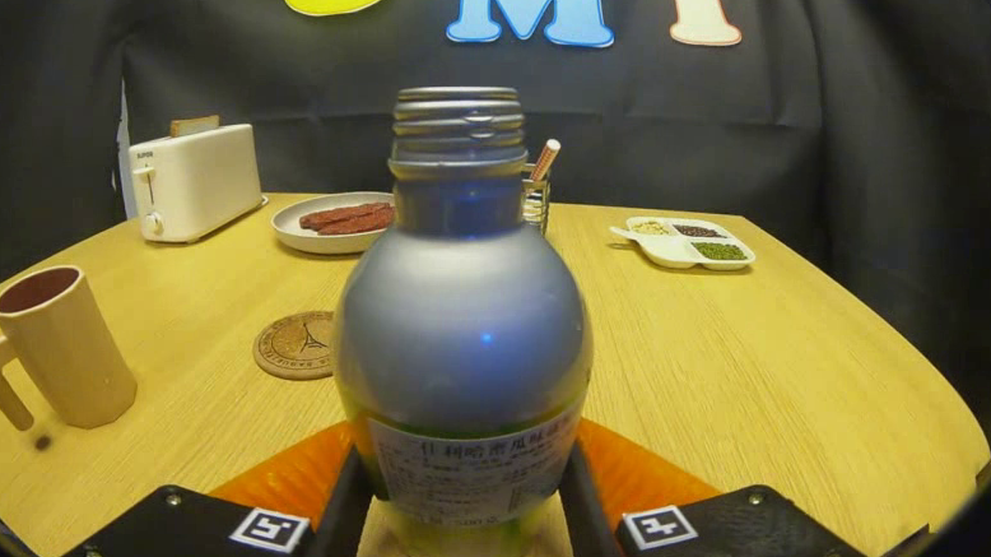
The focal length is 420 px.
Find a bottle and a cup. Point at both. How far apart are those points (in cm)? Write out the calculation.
Bottle: at (463, 323), depth ≈ 7.6 cm
Cup: at (536, 189), depth ≈ 42.6 cm
Offset in the image plane ≈ 11.8 cm
Depth offset = 42.6 - 7.6 = 35.0 cm
Distance = sqrt(offset in the image plane^2 + depth offset^2) = sqrt(11.8^2 + 35.0^2) = 36.9 cm
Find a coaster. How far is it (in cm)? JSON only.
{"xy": [292, 342], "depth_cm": 28.1}
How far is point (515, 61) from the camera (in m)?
0.703
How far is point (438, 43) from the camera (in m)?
0.713
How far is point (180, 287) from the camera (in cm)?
37.2
